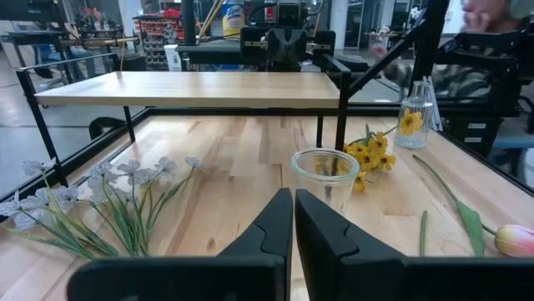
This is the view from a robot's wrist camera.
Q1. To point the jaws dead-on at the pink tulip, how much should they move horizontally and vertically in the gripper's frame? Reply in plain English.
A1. In the plane normal to the approach direction, the tool must move to align with the pink tulip by 0.266 meters to the right and 0.136 meters down.

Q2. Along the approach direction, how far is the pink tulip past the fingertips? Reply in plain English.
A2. Along the tool axis, the pink tulip sits beyond the tool tip by 0.156 meters.

